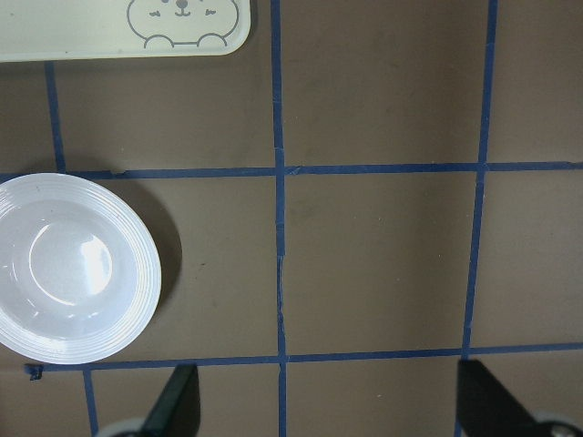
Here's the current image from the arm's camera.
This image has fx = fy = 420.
how far away is the plate at [136, 274] from the spot at pixel [121, 255]
I need it in cm.
=> approximately 2.8 cm
Taking depth into account, what's the distance between the spot at pixel [545, 66] and the spot at pixel [357, 108] in cm?
=> approximately 21.8 cm
Distance from camera: which is greater, the spot at pixel [204, 329] or the spot at pixel [7, 206]?
=> the spot at pixel [204, 329]
Looking at this photo, what's the depth of the plate at [136, 274] in cm?
=> approximately 48.0 cm
What's the as-the-crow-flies distance from the spot at pixel [511, 188] to the spot at pixel [7, 206] in cm?
=> approximately 57.0 cm
the depth at the spot at pixel [545, 66] in cm?
=> approximately 47.7 cm
